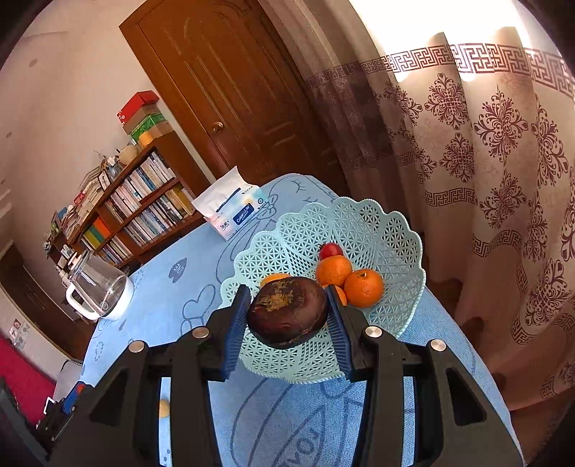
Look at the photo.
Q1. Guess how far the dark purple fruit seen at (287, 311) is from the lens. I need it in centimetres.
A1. ~9.6cm

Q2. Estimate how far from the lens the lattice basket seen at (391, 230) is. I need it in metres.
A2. ~0.214m

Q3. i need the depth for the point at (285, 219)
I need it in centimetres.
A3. ~29.5cm

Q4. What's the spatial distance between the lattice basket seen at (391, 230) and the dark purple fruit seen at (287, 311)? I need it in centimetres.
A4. ~16.7cm

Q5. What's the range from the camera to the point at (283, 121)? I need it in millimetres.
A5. ~1172mm

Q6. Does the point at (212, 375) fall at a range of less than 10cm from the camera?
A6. Yes

